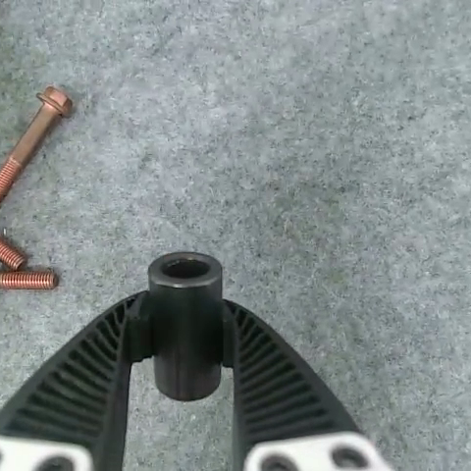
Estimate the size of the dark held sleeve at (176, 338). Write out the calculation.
Real span ≈ 4.2 cm
Edge pixels: (176, 252), (176, 399)
Apparent span = 399 - 252 = 147 px
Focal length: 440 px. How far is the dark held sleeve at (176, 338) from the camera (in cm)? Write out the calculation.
Distance from the camera = focal length * real span / apparent span = 440 * 4.2 / 147 = 12.6 cm
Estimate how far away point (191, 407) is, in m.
0.221
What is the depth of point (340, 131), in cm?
24.6
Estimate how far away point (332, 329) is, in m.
0.224
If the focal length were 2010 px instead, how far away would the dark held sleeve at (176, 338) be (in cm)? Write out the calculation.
Distance from the camera = focal length * real span / apparent span = 2010 * 4.2 / 147 = 57.4 cm
